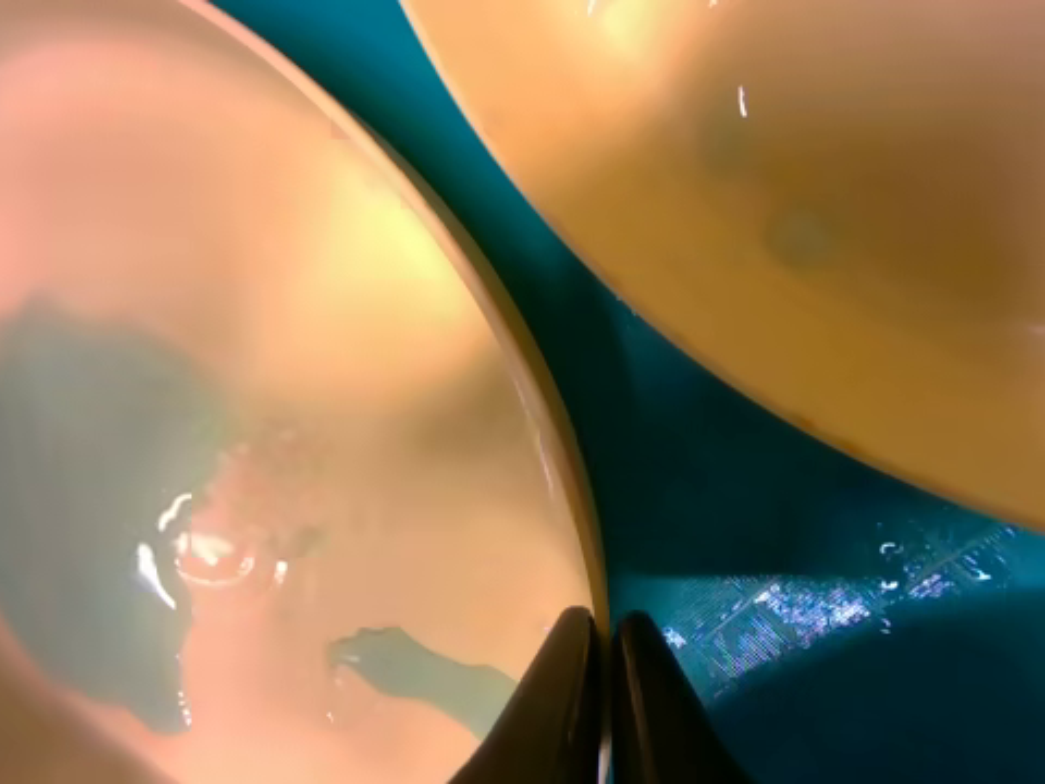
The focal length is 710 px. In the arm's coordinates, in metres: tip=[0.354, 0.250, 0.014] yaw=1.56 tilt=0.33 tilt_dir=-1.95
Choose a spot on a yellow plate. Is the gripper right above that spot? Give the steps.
Yellow plate: pixel (257, 545)
Spot straight below the gripper: (635, 582)
Error right in the image ≈ -0.074 m
Error up in the image ≈ -0.008 m, ignoring height (the point only appears above the landing spot because of the viewpoint)
Image right, in the arm's axes = (cos(yaw), sin(yaw)) = (cos(1.56), sin(1.56)) = (0.011, 1.000)
Image up, in the arm's axes = (-sin(yaw), cos(yaw)) = (-1.000, 0.011)
Move = error right * image right + error up * image up = -0.074 * (0.011, 1.000) + (-0.008) * (-1.000, 0.011) = (0.007, -0.074) m
Goal = tip + move = (0.354, 0.250) + (0.007, -0.074) = (0.361, 0.176) m
Length of the move = sqrt(0.007^2 + (-0.074)^2) = 0.074 m
Lined up (within 0.02 m)? 0.074 >= 0.02, so no
